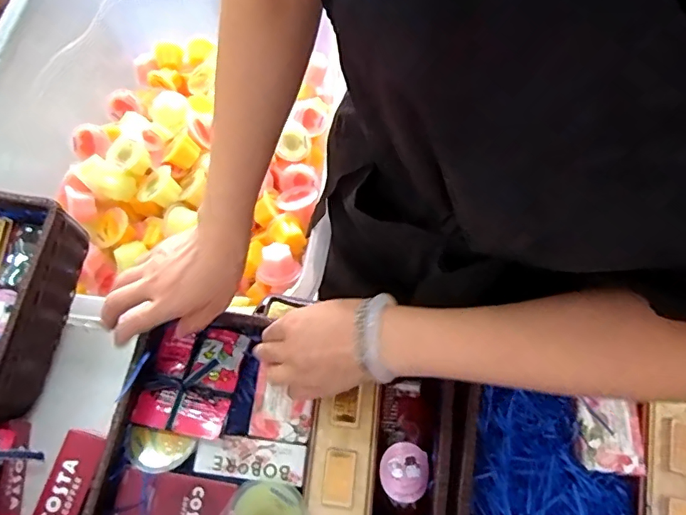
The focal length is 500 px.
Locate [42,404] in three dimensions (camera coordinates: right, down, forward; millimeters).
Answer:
(-313, 154, 506)

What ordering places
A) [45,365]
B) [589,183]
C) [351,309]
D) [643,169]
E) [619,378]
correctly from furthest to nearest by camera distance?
[45,365]
[351,309]
[619,378]
[589,183]
[643,169]

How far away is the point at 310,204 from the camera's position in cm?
80.2

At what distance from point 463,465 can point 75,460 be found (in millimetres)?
353

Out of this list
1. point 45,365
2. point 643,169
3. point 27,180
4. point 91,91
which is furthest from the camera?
point 91,91

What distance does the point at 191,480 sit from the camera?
447mm

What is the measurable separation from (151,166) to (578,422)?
69.5 centimetres

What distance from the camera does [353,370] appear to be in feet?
1.30

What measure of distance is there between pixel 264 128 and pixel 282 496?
322 mm

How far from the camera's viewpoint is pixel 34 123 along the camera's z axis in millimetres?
757

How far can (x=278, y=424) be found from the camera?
470mm

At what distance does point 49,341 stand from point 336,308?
1.039ft

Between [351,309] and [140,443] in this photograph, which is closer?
[351,309]

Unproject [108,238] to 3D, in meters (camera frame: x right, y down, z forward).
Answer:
(-0.368, -0.029, 0.764)

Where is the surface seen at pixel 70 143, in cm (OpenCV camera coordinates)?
(-46.9, -19.6, 83.6)

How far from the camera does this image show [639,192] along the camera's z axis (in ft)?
0.56

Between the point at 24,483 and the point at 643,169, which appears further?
the point at 24,483

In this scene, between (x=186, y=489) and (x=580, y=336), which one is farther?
(x=186, y=489)

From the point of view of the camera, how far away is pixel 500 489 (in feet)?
1.49

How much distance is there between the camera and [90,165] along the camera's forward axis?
765mm

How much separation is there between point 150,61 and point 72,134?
24.8cm

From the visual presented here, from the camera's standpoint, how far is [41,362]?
1.631ft

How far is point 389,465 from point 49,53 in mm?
780
